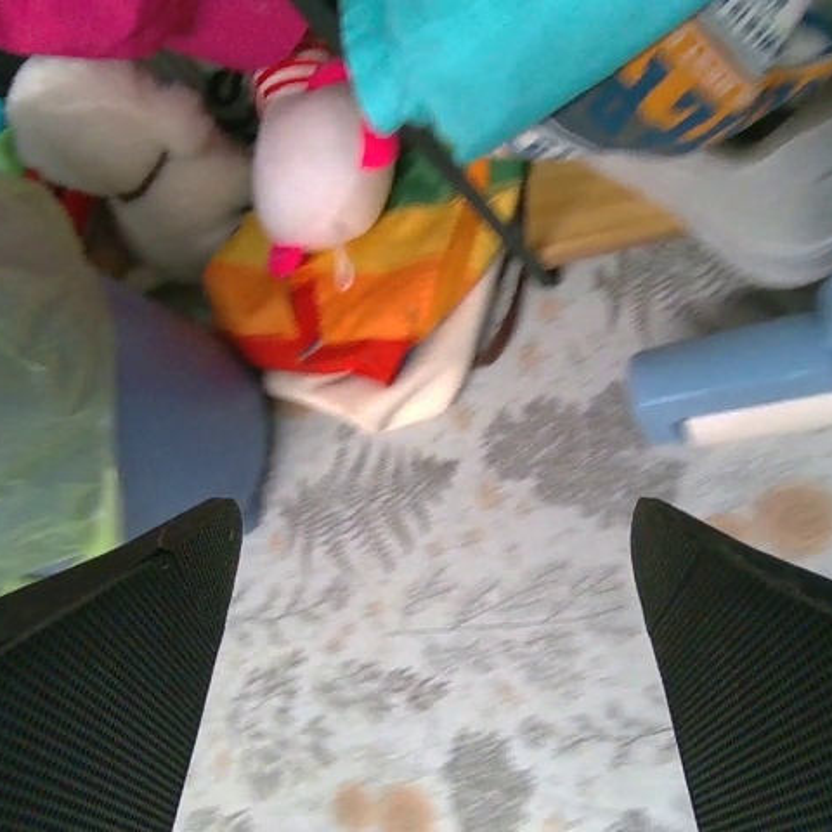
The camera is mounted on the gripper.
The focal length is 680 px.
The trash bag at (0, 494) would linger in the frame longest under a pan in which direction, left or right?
Left
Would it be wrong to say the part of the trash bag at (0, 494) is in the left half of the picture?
No
